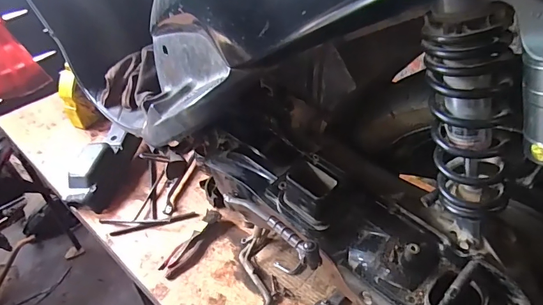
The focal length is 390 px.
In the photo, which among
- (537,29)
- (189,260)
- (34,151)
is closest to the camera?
(537,29)

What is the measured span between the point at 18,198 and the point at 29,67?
0.615 meters

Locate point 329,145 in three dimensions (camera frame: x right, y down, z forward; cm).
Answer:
(7.7, -0.9, 52.2)

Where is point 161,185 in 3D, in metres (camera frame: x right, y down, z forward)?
(-0.279, 0.083, 0.998)

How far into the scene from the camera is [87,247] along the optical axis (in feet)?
5.696

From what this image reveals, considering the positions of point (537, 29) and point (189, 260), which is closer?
point (537, 29)

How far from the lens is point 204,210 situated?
36.52 inches

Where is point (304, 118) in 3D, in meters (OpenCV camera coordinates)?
(0.044, -0.046, 0.525)

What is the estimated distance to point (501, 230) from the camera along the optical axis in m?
0.418

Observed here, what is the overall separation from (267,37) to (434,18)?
0.142m

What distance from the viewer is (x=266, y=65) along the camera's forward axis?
16.17 inches

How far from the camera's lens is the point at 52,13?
0.870 m

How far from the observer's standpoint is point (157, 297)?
0.765 m

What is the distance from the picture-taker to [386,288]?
1.340 ft

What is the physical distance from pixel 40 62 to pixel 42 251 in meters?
0.827

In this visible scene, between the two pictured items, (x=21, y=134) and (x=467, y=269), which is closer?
(x=467, y=269)

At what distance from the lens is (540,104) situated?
284mm

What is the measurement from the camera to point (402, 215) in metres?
0.445

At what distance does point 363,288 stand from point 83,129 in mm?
1068

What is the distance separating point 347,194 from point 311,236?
0.073 meters

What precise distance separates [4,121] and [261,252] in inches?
40.31

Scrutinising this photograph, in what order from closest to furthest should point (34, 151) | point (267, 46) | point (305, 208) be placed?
point (267, 46) < point (305, 208) < point (34, 151)

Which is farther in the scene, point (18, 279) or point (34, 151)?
point (18, 279)
